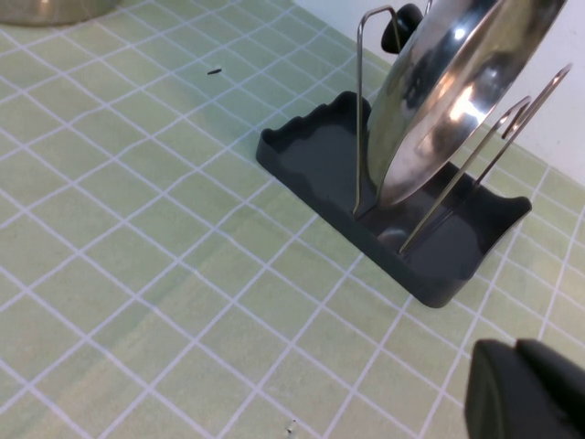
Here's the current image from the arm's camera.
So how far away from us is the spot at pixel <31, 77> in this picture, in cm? 45.1
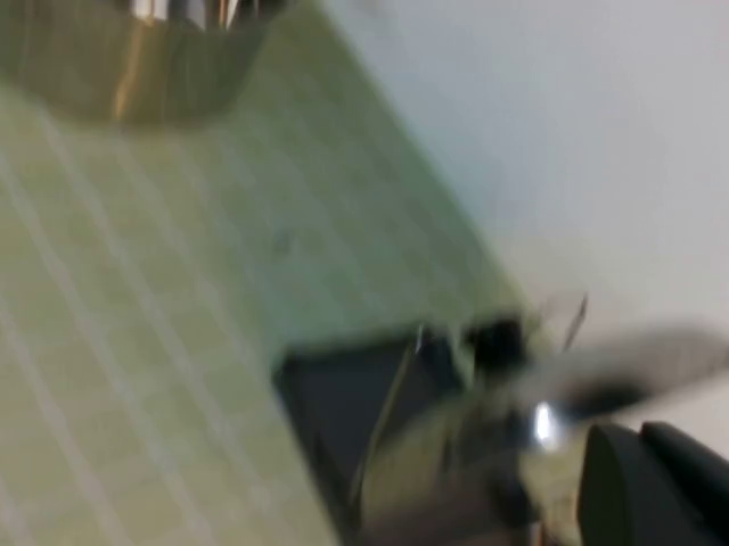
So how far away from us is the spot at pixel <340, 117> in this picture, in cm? 59.8
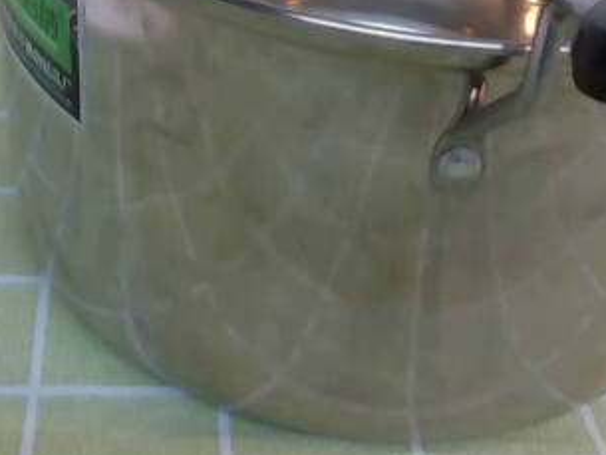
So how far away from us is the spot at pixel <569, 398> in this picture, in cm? 32.0
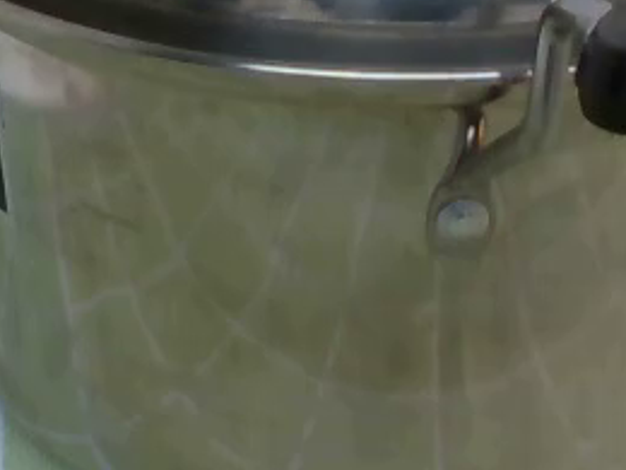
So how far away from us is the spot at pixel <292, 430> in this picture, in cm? 28.9
